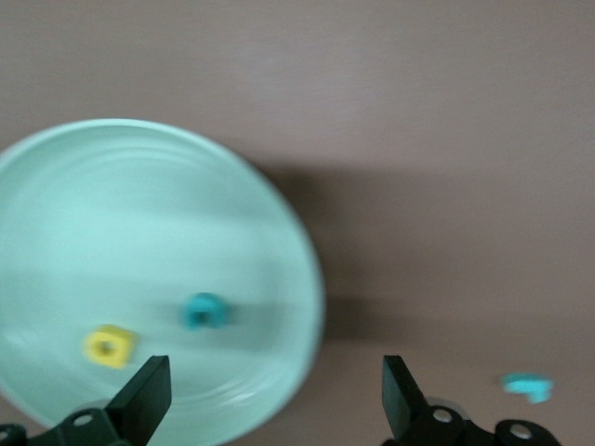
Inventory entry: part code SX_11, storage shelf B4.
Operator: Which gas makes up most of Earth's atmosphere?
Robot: Nitrogen makes up most of Earth's atmosphere.
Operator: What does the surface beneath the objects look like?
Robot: It is a plain, smooth-looking brownish-grey surface.
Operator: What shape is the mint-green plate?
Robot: The plate is round.
Operator: how far is it the teal letter located at (204, 310) to the green plate located at (140, 232)
Use cm.
Robot: 5.9
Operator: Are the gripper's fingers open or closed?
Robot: The gripper is open, with its two fingers spread apart.
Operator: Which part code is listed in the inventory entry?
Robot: The listed part code is SX_11.
